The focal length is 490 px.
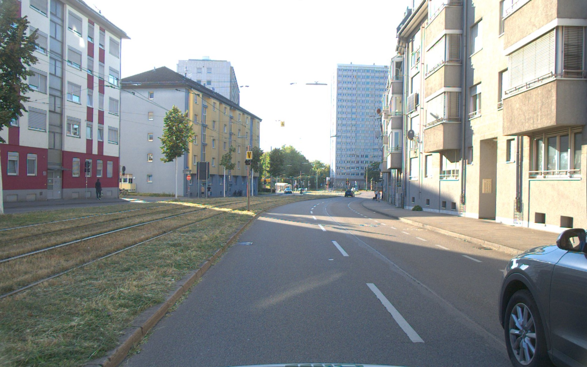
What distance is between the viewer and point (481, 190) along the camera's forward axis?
22.0 m

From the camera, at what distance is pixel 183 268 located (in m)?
8.10

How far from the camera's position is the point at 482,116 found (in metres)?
21.9

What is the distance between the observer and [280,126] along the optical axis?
35.4m

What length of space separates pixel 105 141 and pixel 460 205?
35.4 m

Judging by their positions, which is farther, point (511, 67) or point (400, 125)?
point (400, 125)

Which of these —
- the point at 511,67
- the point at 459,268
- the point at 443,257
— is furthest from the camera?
the point at 511,67

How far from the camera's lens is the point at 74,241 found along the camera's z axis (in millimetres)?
12018

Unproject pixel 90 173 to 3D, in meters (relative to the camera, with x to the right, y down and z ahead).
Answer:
(-18.86, -0.58, 44.82)

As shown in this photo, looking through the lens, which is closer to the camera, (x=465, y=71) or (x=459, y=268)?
(x=459, y=268)

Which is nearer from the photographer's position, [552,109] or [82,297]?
[82,297]

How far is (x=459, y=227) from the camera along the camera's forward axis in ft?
57.6

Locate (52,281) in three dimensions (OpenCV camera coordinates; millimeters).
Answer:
(-3621, 1416, 7262)

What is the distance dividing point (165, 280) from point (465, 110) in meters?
20.1

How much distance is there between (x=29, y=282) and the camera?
7.16 meters

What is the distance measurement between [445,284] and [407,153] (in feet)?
94.2

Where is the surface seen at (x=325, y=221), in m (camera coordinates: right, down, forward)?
(1.14, 1.63, 20.57)

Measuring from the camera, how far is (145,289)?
6.43m

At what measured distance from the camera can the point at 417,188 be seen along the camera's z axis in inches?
1290

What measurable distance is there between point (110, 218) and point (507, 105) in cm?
1523

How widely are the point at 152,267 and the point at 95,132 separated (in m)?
40.9

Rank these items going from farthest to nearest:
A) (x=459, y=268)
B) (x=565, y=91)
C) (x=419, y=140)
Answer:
1. (x=419, y=140)
2. (x=565, y=91)
3. (x=459, y=268)

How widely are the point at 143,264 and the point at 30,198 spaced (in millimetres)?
32141
